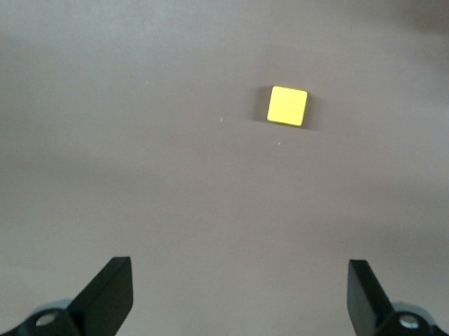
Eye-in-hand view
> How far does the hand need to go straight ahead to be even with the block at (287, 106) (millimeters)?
367
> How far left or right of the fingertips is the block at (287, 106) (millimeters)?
right 42
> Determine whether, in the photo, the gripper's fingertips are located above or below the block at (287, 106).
below
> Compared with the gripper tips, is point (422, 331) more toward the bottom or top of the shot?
bottom
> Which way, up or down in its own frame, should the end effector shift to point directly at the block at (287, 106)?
up
